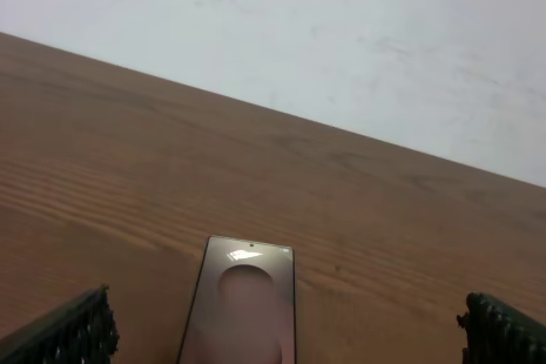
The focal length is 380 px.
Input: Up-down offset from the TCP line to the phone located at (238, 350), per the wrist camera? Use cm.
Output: 13.7 down
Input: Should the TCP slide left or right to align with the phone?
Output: left
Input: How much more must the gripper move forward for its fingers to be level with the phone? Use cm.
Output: 10.3
